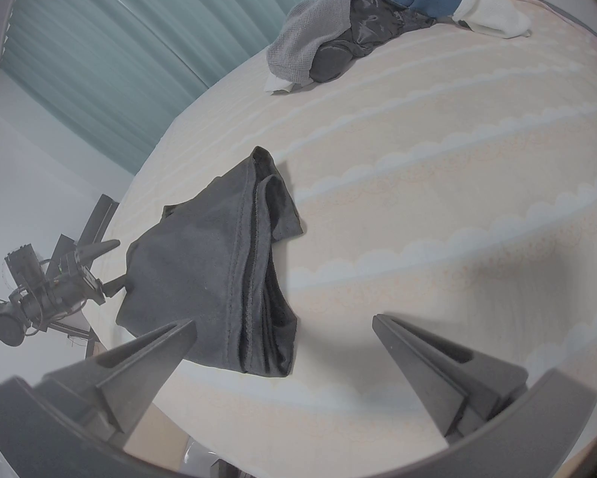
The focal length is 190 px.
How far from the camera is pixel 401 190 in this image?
0.422 ft

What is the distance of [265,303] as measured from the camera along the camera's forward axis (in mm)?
132

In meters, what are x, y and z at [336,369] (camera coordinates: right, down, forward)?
(0.023, 0.077, 0.103)

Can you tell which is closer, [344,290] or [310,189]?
[344,290]

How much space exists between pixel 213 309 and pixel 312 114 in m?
0.244

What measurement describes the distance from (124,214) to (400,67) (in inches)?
37.46

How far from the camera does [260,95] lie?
0.352m

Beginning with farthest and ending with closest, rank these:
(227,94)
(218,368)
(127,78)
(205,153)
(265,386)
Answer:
(127,78) > (227,94) > (205,153) > (218,368) > (265,386)

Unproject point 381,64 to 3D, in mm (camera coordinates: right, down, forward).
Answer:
(122, -237, 200)

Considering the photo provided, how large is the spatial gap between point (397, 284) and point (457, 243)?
1.71 inches

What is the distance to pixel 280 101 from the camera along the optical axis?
0.285m

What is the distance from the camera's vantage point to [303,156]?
194 millimetres

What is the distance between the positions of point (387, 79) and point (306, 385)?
310 millimetres

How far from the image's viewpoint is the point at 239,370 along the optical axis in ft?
0.387

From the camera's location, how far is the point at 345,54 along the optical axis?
216 millimetres

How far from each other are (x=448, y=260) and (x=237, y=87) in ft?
2.418

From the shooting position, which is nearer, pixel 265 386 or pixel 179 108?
pixel 265 386

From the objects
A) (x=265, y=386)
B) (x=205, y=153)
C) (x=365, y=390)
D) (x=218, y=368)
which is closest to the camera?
(x=365, y=390)

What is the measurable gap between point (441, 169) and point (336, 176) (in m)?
0.084

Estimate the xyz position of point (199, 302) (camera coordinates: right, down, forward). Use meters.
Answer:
(-0.082, 0.054, 0.148)

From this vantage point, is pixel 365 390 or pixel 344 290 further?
pixel 344 290

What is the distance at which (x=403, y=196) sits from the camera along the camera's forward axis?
0.413 feet

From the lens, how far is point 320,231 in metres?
0.148
